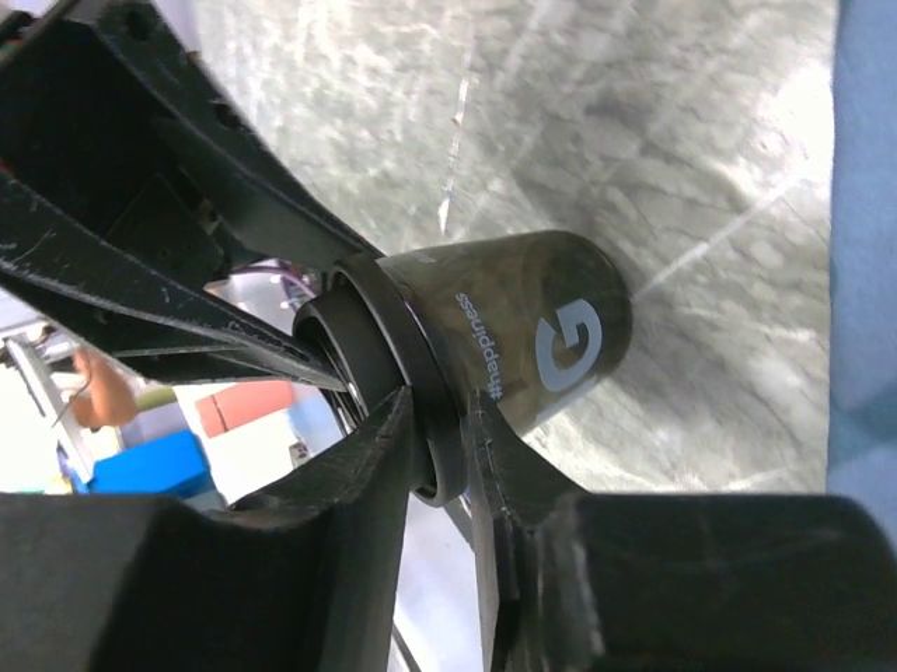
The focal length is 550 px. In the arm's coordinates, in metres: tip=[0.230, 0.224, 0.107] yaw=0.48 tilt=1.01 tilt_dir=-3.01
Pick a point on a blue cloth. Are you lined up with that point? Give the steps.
Blue cloth: at (864, 185)
Where the gripper would land, going straight down: (449, 397)
Gap right in the picture ≈ 0.048 m
Gap up in the picture ≈ 0.057 m
Picture right, in the arm's axes = (cos(yaw), sin(yaw)) = (cos(0.48), sin(0.48)) = (0.887, 0.462)
Picture up, in the arm's axes = (-sin(yaw), cos(yaw)) = (-0.462, 0.887)
Move = gap right * picture right + gap up * picture up = 0.048 * (0.887, 0.462) + 0.057 * (-0.462, 0.887) = (0.016, 0.073) m
New position = tip + move = (0.230, 0.224) + (0.016, 0.073) = (0.246, 0.297) m
Length of the move = sqrt(0.016^2 + 0.073^2) = 0.075 m
Lined up (within 0.02 m)? 0.075 >= 0.02, so no
